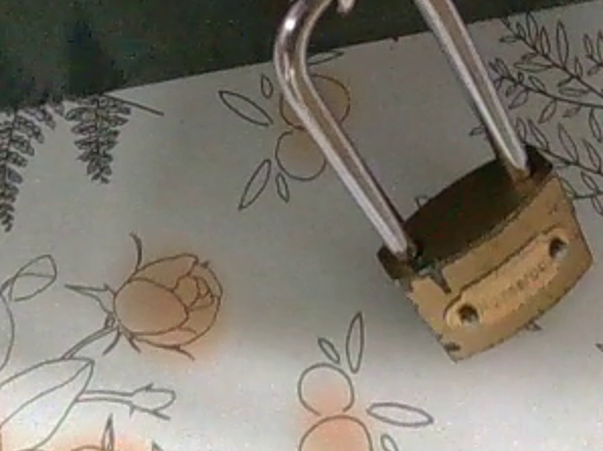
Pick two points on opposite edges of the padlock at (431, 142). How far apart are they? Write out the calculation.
Actual size ~ 2.5 cm
Endpoints: (350, 192), (501, 101)
Apparent size = sqrt((501 - 350)**2 + (192 - 101)**2) = 176 px
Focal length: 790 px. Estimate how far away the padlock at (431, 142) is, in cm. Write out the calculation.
Distance from the camera = focal length * actual size / apparent size = 790 * 2.5 / 176 = 11.2 cm
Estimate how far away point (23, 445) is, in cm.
13.8
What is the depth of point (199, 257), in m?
0.14
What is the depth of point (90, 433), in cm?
13.8
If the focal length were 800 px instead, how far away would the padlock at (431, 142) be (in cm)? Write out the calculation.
Distance from the camera = focal length * actual size / apparent size = 800 * 2.5 / 176 = 11.4 cm
